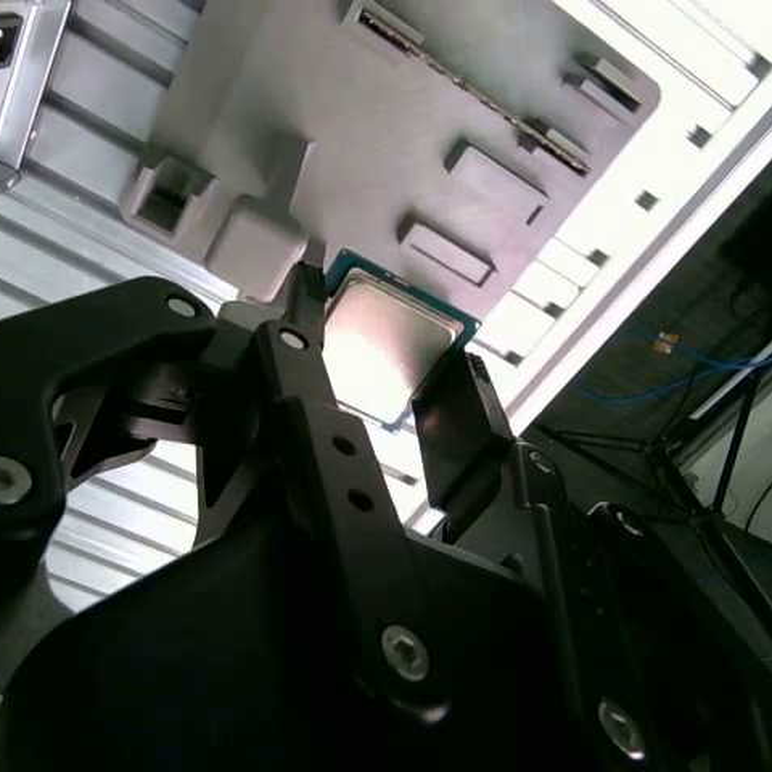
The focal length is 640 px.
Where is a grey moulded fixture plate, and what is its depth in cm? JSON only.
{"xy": [462, 121], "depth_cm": 32.9}
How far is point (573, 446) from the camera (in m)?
1.39
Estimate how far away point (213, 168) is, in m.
0.34
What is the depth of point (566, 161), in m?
0.32
